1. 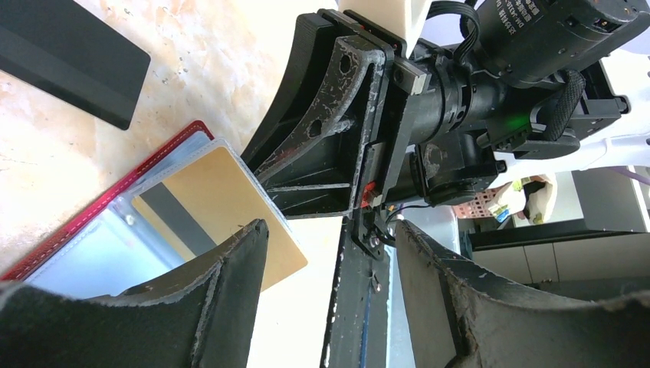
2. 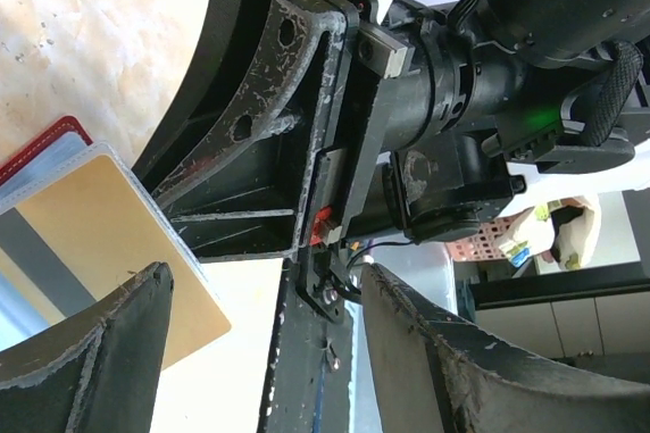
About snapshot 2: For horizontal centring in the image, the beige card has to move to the right.
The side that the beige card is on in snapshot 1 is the left.
